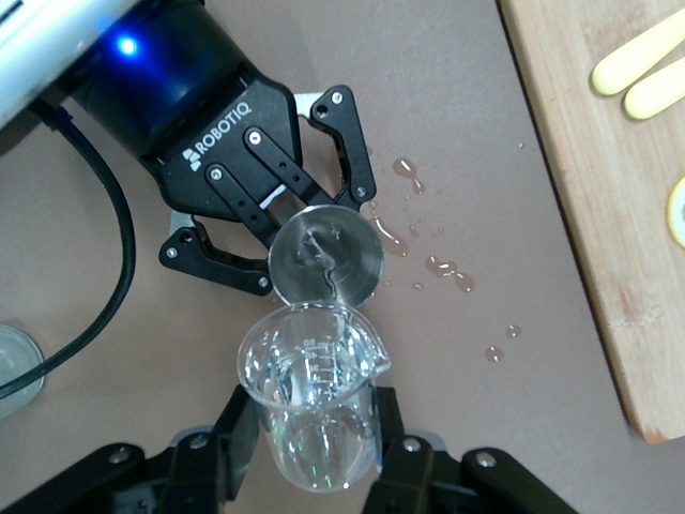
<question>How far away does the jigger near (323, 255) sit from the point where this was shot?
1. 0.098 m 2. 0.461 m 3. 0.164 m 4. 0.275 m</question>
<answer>3. 0.164 m</answer>
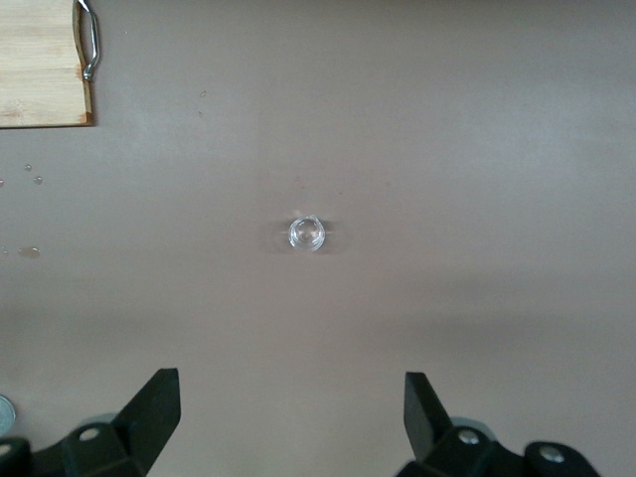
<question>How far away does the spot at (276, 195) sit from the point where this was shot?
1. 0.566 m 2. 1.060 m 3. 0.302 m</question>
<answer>1. 0.566 m</answer>
